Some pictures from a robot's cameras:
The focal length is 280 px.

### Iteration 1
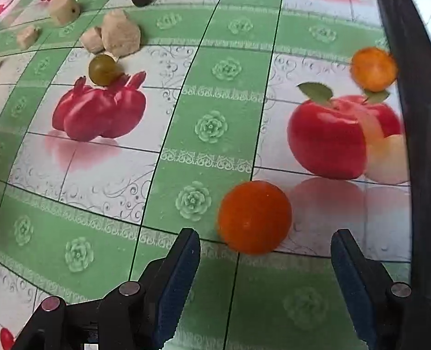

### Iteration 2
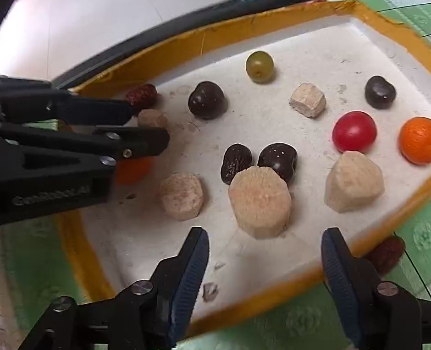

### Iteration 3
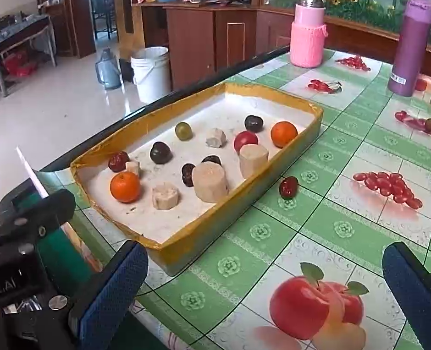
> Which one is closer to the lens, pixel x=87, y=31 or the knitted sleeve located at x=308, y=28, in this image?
the knitted sleeve located at x=308, y=28
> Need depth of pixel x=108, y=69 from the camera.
224.8 centimetres
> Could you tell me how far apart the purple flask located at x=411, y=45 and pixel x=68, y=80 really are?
316.9 centimetres
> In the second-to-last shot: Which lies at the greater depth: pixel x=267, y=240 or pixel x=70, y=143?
pixel x=267, y=240
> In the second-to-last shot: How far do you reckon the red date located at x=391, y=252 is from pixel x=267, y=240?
7.9 centimetres
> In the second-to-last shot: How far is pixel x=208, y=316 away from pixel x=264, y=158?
10.1 centimetres
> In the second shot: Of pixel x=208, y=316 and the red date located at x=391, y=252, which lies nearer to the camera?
pixel x=208, y=316
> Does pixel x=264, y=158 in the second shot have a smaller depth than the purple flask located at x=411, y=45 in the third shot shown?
yes
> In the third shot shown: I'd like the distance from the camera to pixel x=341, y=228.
26.7 centimetres
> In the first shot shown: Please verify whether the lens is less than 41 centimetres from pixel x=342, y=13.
yes
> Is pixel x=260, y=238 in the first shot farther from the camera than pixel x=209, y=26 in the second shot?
no
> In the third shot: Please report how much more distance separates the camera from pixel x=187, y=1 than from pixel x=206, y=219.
128.8 centimetres
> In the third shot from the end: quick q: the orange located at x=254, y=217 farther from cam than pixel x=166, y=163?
no
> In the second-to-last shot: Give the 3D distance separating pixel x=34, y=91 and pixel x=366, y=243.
20.4 centimetres
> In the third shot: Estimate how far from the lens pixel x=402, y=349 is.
16.2 centimetres
